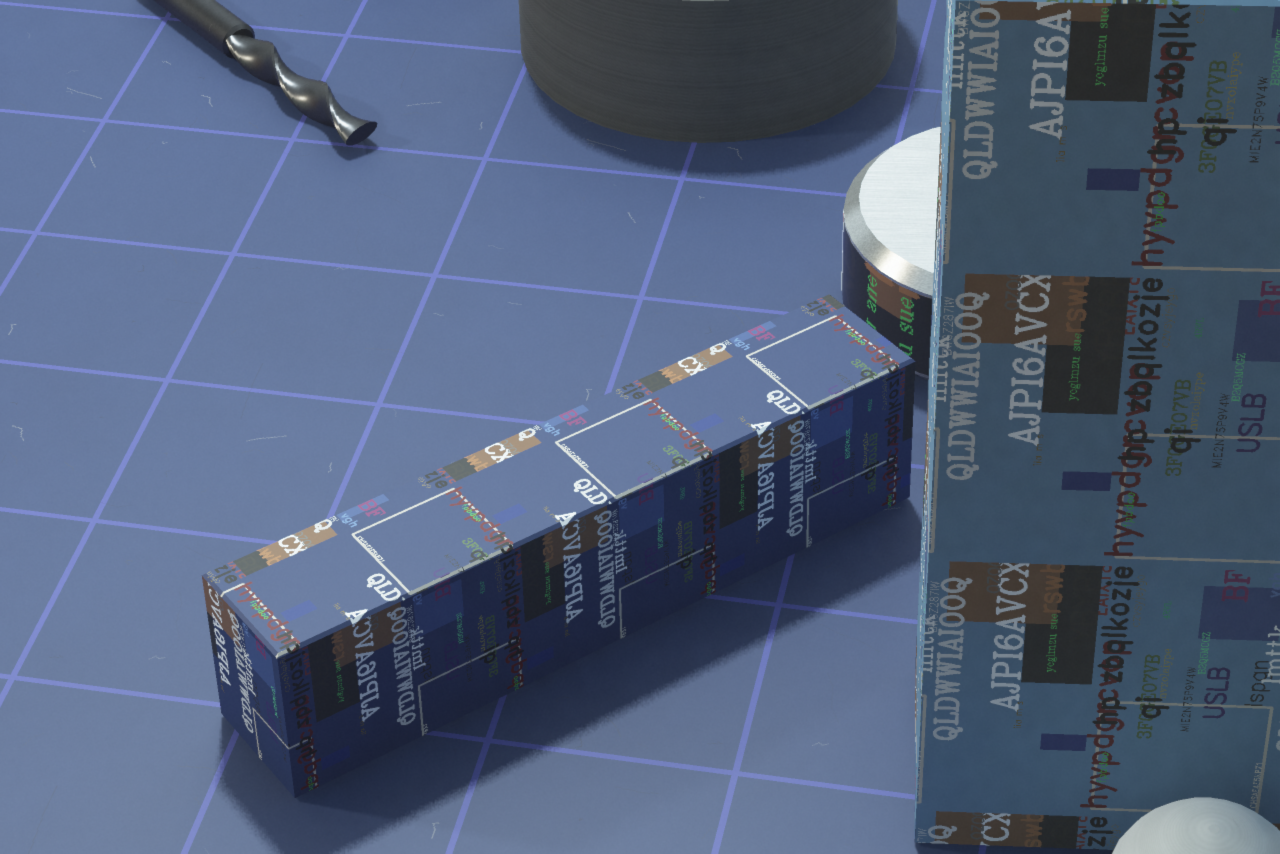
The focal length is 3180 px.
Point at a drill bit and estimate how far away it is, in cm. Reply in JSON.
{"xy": [267, 65], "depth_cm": 95.1}
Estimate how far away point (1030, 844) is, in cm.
70.5
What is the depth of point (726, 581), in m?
0.774
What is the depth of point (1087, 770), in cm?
69.0
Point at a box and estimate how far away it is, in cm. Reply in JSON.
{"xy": [557, 541], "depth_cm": 73.0}
